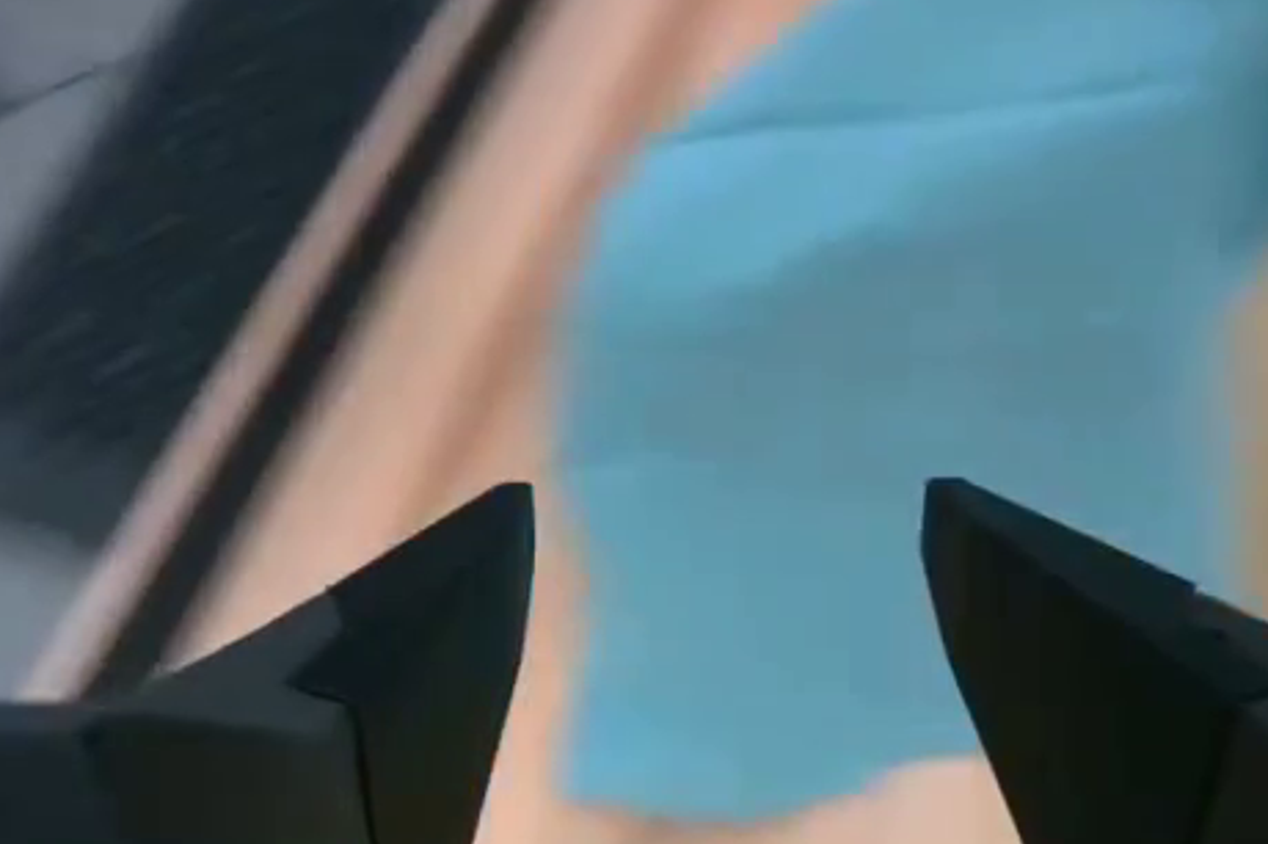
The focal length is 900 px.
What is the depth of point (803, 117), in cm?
41.0
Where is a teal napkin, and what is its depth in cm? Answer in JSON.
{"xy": [930, 249], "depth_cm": 38.0}
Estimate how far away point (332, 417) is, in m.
0.361
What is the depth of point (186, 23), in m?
0.746
